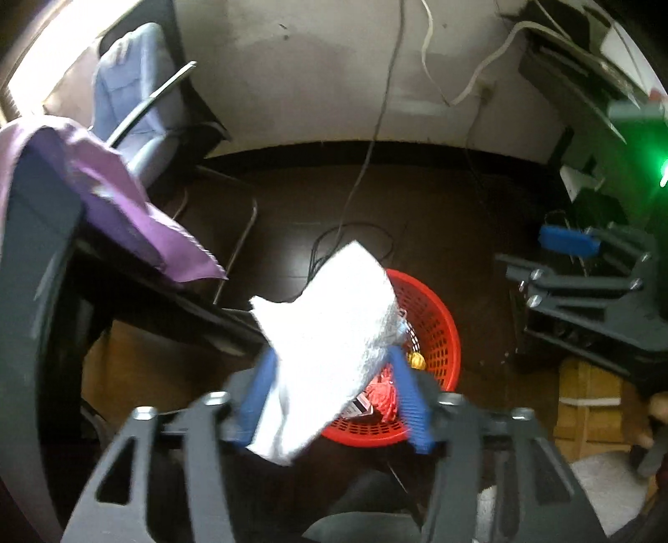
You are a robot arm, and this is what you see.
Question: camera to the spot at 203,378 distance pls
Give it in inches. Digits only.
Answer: 27.3

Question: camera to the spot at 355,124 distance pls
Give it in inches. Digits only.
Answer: 30.3

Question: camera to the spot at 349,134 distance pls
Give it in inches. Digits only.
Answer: 32.2

